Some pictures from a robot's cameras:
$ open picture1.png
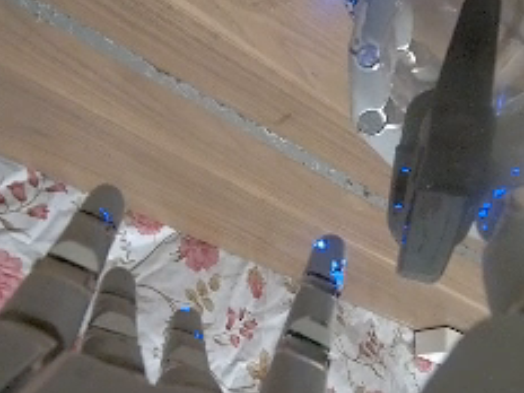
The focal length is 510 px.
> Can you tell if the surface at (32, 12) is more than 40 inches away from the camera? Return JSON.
{"answer": false}
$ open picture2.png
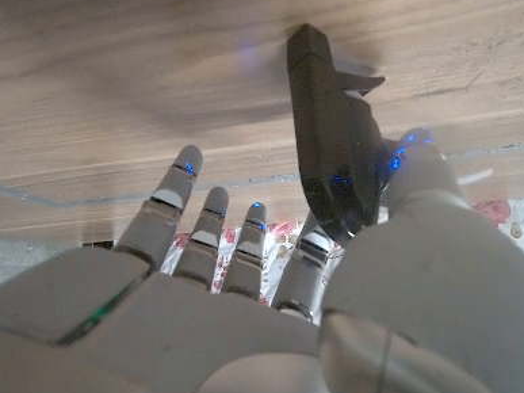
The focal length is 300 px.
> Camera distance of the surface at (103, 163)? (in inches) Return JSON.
{"answer_in": 10.0}
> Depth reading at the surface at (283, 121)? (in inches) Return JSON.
{"answer_in": 8.2}
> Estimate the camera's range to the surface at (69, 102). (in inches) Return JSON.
{"answer_in": 7.0}
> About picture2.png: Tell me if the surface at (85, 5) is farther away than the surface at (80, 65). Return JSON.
{"answer": false}
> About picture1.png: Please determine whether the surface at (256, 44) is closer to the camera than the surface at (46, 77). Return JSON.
{"answer": true}
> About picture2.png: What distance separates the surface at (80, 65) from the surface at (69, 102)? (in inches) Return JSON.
{"answer_in": 1.4}
